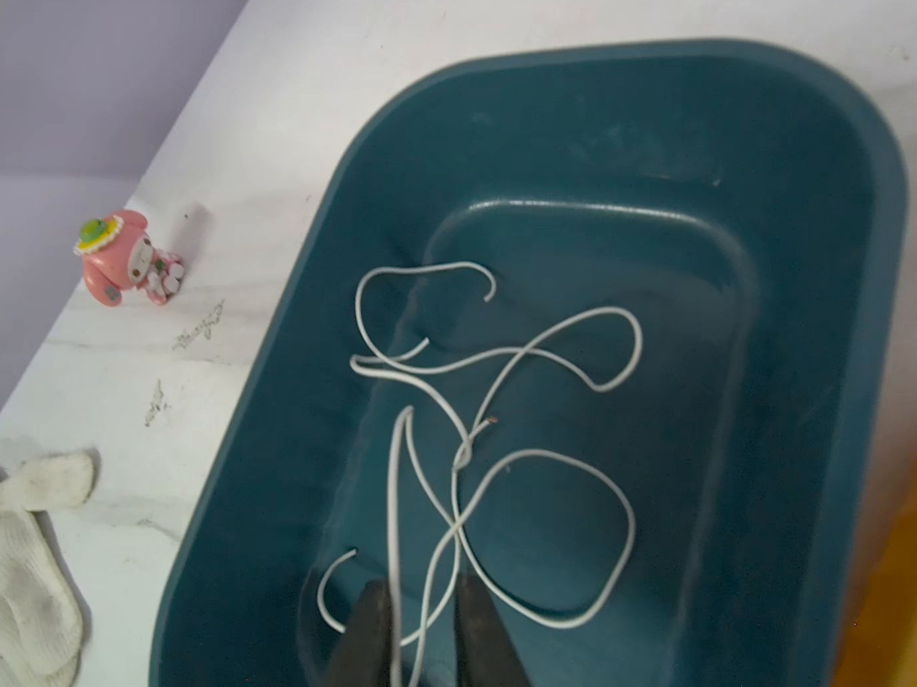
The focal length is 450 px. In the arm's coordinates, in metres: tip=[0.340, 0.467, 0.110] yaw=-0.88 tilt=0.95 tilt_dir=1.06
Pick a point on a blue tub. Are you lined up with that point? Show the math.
Blue tub: pixel (885, 167)
Where the gripper would land if lowered straight down: (515, 574)
Error right in the image ≈ 0.105 m
Error up in the image ≈ 0.079 m
Image right, in the arm's axes = (cos(yaw), sin(yaw)) = (cos(-0.88), sin(-0.88)) = (0.637, -0.771)
Image up, in the arm's axes = (-sin(yaw), cos(yaw)) = (0.771, 0.637)
Move = error right × image right + error up × image up = 0.105 × (0.637, -0.771) + 0.079 × (0.771, 0.637) = (0.128, -0.031) m
Goal = tip + move = (0.340, 0.467) + (0.128, -0.031) = (0.468, 0.436) m
Length of the move = √(0.128² + (-0.031)²) = 0.132 m
Lined up (within 0.02 m)? 0.132 ≥ 0.02, so no
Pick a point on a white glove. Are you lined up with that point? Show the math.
White glove: pixel (16, 581)
Where the gripper would land if lowered straight down: (515, 574)
Error right in the image ≈ -0.309 m
Error up in the image ≈ -0.010 m
Image right, in the arm's axes = (cos(yaw), sin(yaw)) = (cos(-0.88), sin(-0.88)) = (0.637, -0.771)
Image up, in the arm's axes = (-sin(yaw), cos(yaw)) = (0.771, 0.637)
Move = error right × image right + error up × image up = -0.309 × (0.637, -0.771) + (-0.010) × (0.771, 0.637) = (-0.205, 0.232) m
Goal = tip + move = (0.340, 0.467) + (-0.205, 0.232) = (0.135, 0.699) m
Length of the move = √((-0.205)² + 0.232²) = 0.310 m
Lined up (within 0.02 m)? 0.310 ≥ 0.02, so no
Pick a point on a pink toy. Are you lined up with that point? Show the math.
Pink toy: pixel (119, 256)
Where the gripper would land if lowered straight down: (515, 574)
Error right in the image ≈ -0.219 m
Error up in the image ≈ 0.163 m
Image right, in the arm's axes = (cos(yaw), sin(yaw)) = (cos(-0.88), sin(-0.88)) = (0.637, -0.771)
Image up, in the arm's axes = (-sin(yaw), cos(yaw)) = (0.771, 0.637)
Move = error right × image right + error up × image up = -0.219 × (0.637, -0.771) + 0.163 × (0.771, 0.637) = (-0.014, 0.273) m
Goal = tip + move = (0.340, 0.467) + (-0.014, 0.273) = (0.326, 0.740) m
Length of the move = √((-0.014)² + 0.273²) = 0.273 m
Lined up (within 0.02 m)? 0.273 ≥ 0.02, so no
